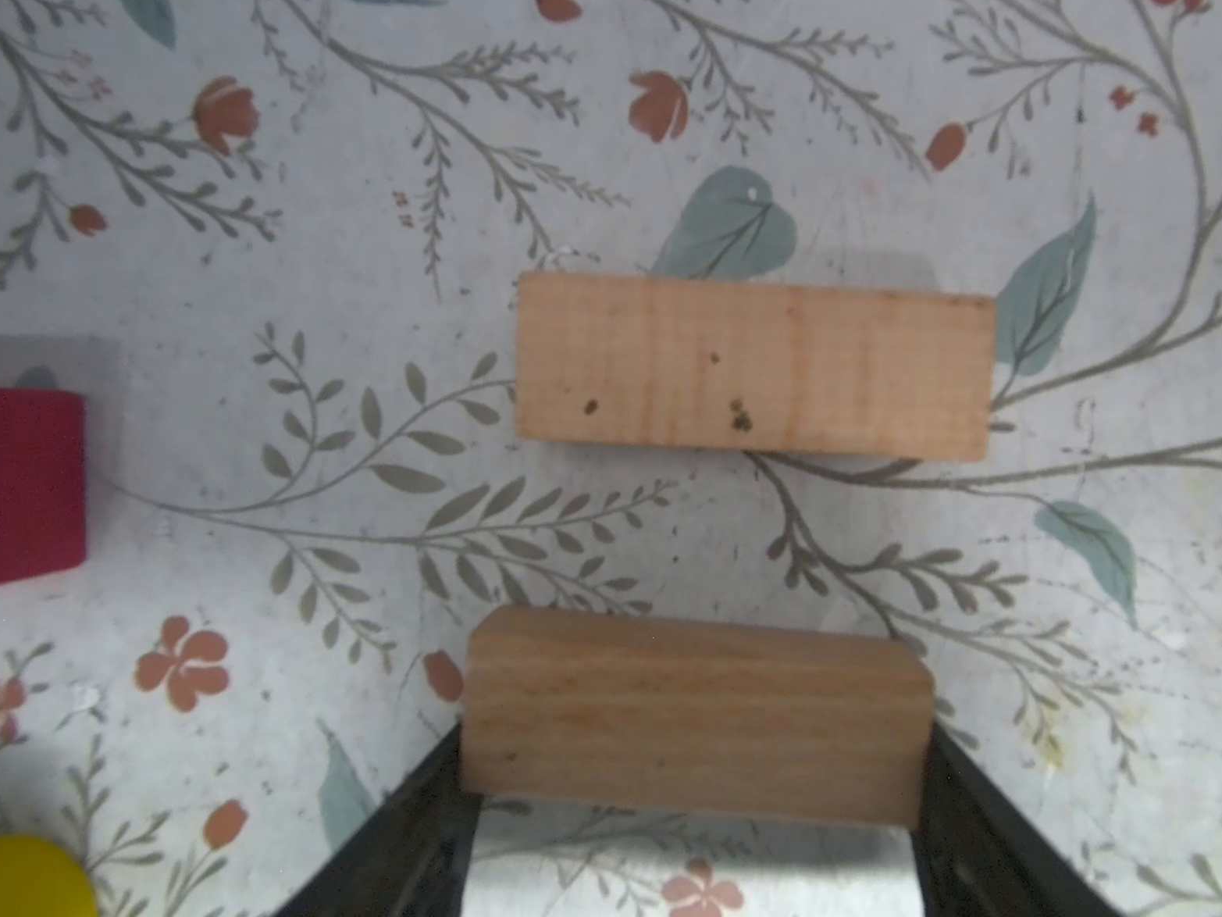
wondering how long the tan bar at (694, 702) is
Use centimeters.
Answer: Roughly 8 centimeters at its longest.
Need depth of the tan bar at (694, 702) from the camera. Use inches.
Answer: Estimated at 3 inches.
